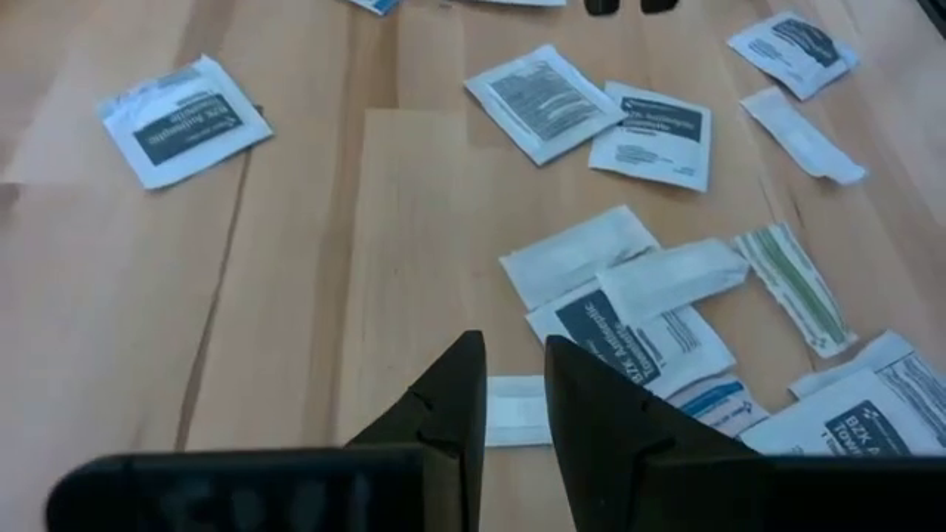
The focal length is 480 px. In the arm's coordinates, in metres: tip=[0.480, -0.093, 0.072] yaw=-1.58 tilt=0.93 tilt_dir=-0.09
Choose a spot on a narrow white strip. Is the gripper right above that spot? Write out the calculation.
Narrow white strip: pixel (510, 411)
Spot straight below the gripper: (494, 415)
Gap right in the image: about 0.005 m
Gap up in the image: about 0.002 m
Image right, in the arm's axes = (cos(yaw), sin(yaw)) = (cos(-1.58), sin(-1.58)) = (-0.009, -1.000)
Image up, in the arm's axes = (-sin(yaw), cos(yaw)) = (1.000, -0.009)
Move = gap right * image right + gap up * image up = 0.005 * (-0.009, -1.000) + 0.002 * (1.000, -0.009) = (0.002, -0.005) m
Target = tip + move = (0.480, -0.093) + (0.002, -0.005) = (0.482, -0.098) m
Length of the move = sqrt(0.002^2 + (-0.005)^2) = 0.005 m
Lined up (within 0.02 m)? 0.005 < 0.02, so yes
